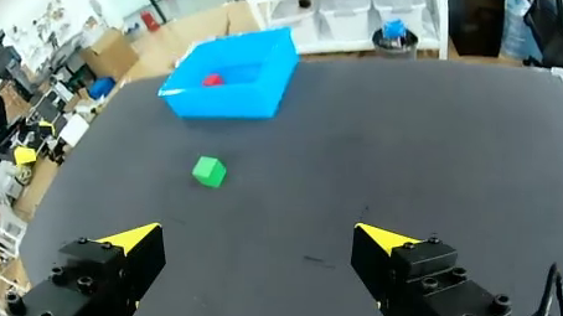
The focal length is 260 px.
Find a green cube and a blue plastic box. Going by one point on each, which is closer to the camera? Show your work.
Green cube: pixel (211, 172), depth ≈ 34.4 cm
Blue plastic box: pixel (254, 63), depth ≈ 53.1 cm
Comparison: 34.4 < 53.1
Closer: green cube
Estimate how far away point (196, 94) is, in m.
0.424
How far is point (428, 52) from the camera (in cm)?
135.8
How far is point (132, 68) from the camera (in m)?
3.060
